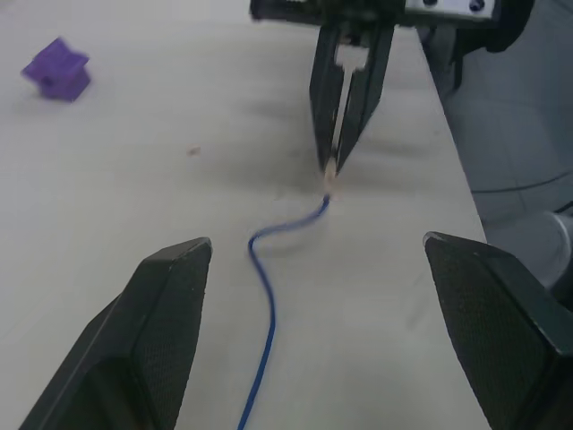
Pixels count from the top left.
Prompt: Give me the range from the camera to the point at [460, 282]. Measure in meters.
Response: Approximately 0.08 m.

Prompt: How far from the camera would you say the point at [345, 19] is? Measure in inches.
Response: Approximately 7 in.

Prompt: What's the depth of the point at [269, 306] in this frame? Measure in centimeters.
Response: Approximately 16 cm.

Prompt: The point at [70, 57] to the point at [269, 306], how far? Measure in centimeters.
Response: Approximately 24 cm.

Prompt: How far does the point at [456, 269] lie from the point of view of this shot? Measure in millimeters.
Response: Approximately 84 mm.

